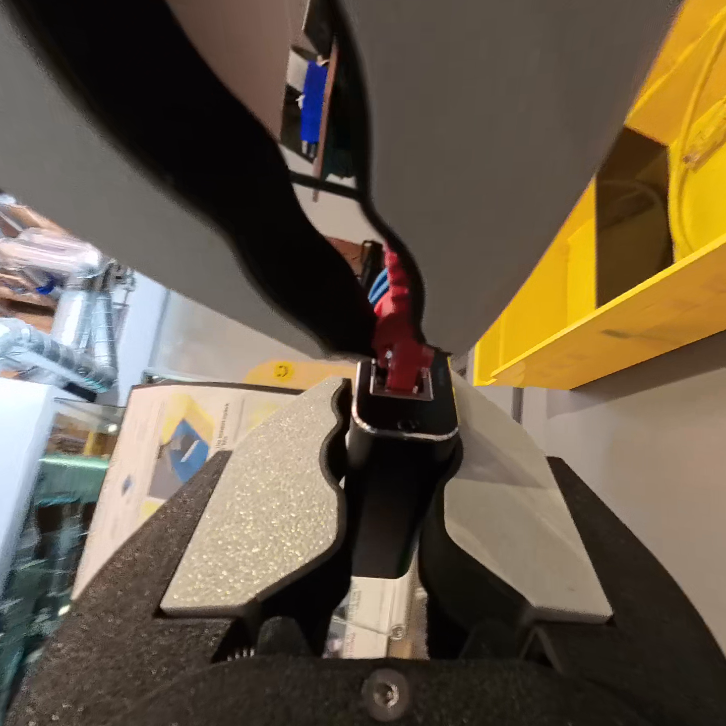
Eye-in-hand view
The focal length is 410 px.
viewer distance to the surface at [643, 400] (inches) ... 12
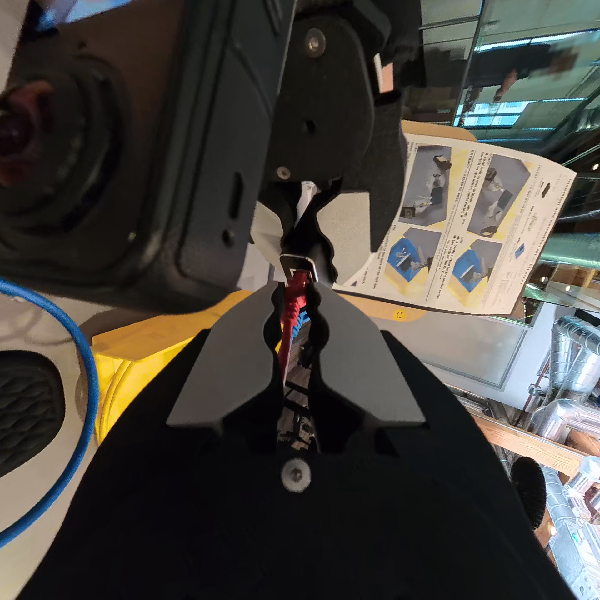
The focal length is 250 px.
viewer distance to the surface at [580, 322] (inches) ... 98
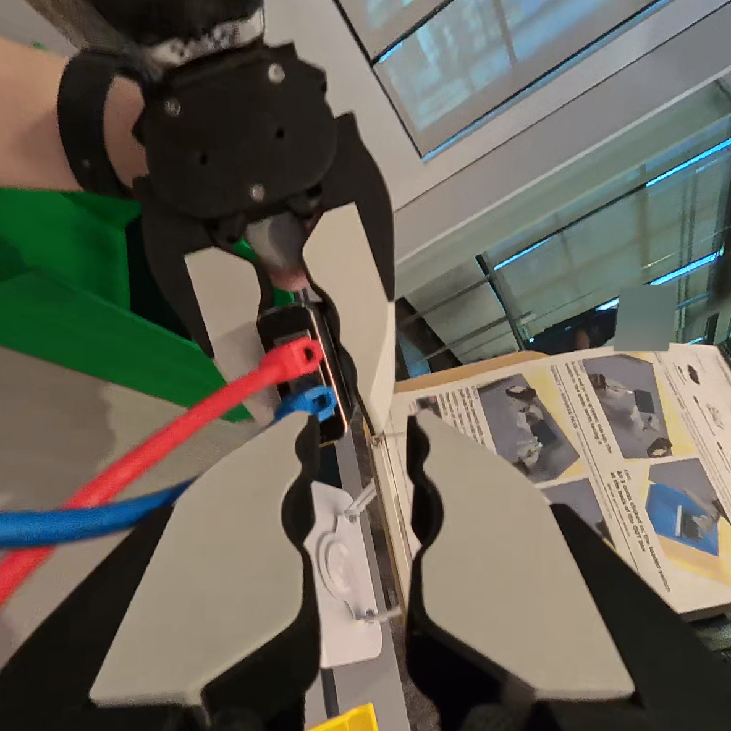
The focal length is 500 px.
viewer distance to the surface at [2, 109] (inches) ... 10
